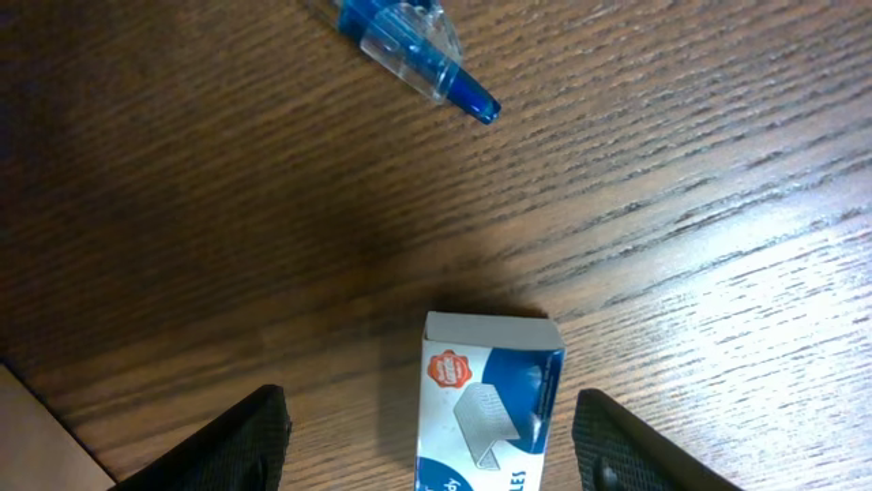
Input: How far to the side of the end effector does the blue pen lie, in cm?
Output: 0.5 cm to the left
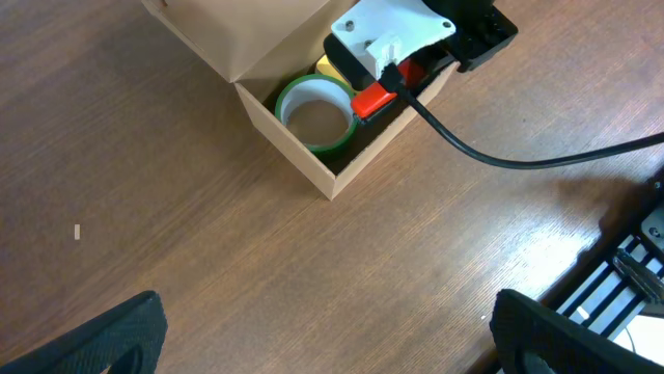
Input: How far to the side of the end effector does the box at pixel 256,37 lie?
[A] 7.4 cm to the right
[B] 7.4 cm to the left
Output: B
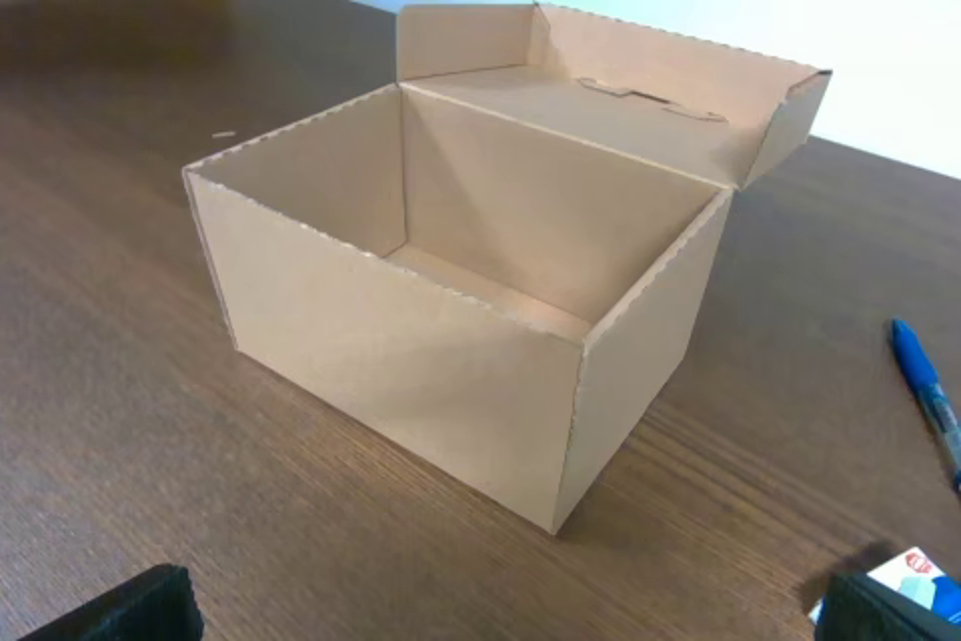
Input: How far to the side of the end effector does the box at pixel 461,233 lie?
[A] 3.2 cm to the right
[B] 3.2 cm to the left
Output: B
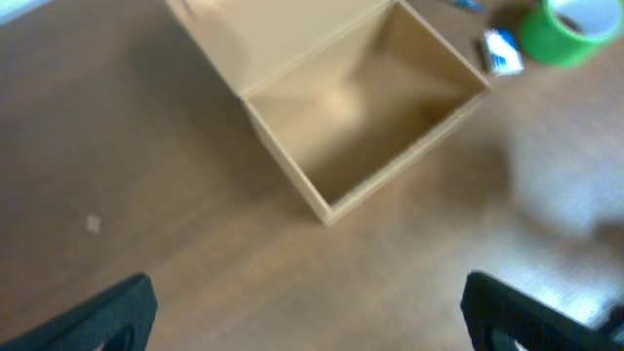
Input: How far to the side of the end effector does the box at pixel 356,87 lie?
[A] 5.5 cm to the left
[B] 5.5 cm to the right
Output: B
